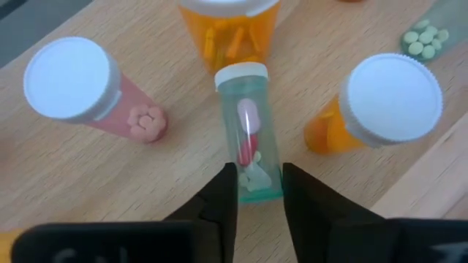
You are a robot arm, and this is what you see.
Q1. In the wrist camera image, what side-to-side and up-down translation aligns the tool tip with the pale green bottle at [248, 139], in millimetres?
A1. left 5 mm and up 18 mm

